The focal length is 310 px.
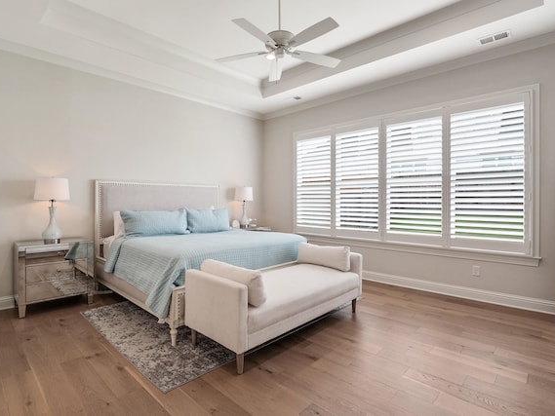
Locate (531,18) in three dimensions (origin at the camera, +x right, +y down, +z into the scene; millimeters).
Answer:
(2378, -1777, 2982)

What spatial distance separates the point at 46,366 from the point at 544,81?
526 centimetres

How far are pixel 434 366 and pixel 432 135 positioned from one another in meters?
2.88

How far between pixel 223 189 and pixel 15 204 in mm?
2988

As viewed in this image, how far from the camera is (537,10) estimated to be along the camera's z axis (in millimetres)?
2848

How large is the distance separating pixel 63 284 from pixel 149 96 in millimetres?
2801

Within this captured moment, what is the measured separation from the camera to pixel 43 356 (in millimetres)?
2331

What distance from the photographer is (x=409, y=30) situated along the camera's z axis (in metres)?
3.50

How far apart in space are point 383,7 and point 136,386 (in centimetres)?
397

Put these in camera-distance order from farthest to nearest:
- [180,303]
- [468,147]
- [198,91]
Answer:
[198,91] > [468,147] > [180,303]

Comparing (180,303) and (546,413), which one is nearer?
(546,413)

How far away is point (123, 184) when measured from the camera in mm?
4223

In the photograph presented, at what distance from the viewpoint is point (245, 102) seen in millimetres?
5409

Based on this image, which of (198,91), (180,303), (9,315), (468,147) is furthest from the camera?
(198,91)

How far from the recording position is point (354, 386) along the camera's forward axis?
205cm

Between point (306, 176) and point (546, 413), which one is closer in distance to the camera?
point (546, 413)

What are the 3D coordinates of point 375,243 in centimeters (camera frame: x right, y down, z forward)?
(145, 52, 467)

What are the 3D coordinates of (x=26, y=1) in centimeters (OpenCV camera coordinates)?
(-219, -181, 263)

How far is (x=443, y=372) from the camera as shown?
7.32ft

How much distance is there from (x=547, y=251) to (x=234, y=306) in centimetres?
339

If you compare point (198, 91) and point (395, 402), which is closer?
point (395, 402)

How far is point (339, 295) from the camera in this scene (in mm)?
3068

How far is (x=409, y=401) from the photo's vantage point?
6.23ft
